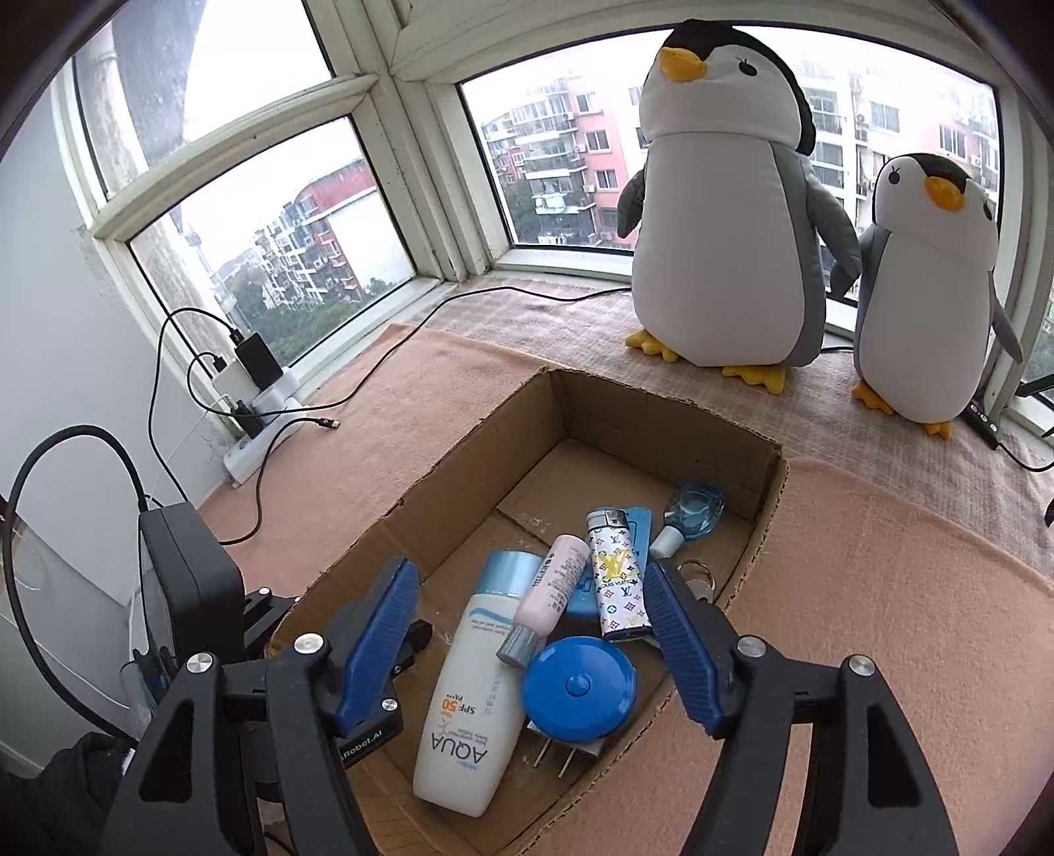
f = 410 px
the small white bottle at (539, 610), width
Round it. Tell me briefly.

Probably around 2 cm.

I'm trying to tell which is farther from the camera, the brown cardboard box at (572, 444) or the small white bottle at (539, 610). Tell me briefly.

The farther one is the brown cardboard box.

Please estimate how far the blue lid at (580, 687) lies from the small white bottle at (539, 610). Round it. Tell me briefly.

Around 4 cm.

